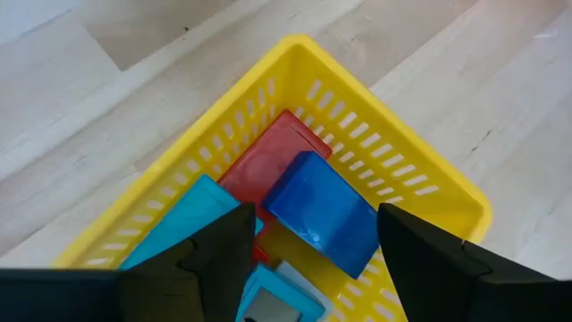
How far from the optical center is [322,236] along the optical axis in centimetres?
12.6

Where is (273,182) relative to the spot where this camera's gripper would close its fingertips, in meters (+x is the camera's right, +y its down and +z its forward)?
(-0.018, -0.010, 0.041)

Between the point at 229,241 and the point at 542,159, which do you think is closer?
the point at 229,241

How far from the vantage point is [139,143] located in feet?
0.516

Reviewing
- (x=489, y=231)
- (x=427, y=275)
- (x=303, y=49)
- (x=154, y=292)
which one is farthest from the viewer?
(x=489, y=231)

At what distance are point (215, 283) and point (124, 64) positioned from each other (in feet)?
0.489

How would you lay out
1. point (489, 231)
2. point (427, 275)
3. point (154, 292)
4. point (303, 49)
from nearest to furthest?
point (154, 292)
point (427, 275)
point (303, 49)
point (489, 231)

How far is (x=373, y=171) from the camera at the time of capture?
160 millimetres

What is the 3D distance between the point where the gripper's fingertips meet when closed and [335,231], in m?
0.024

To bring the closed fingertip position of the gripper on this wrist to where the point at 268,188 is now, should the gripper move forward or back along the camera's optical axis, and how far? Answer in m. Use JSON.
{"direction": "forward", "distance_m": 0.040}

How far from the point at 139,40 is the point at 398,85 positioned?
0.161 meters

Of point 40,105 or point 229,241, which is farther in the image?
point 40,105

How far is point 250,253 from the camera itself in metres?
0.097

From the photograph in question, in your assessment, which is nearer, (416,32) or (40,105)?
(40,105)

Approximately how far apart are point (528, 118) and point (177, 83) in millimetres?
236

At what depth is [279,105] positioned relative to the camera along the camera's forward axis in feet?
0.533

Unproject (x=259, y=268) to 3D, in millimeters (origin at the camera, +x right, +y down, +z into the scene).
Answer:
(-13, 47, 130)

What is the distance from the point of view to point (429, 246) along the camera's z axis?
72mm

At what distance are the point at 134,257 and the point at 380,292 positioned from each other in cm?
11.3

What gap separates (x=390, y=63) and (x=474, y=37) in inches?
2.84

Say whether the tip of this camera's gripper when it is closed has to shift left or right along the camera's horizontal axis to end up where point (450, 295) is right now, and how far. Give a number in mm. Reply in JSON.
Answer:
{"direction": "right", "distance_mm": 26}

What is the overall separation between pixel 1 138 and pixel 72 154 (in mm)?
35

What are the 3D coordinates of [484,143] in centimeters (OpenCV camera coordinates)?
(13.2, -1.4, 19.2)

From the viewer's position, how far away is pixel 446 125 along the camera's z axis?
7.48 inches

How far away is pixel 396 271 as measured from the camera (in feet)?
0.294

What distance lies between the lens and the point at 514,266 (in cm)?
6.1

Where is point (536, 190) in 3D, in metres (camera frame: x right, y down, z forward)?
(0.167, 0.018, 0.193)
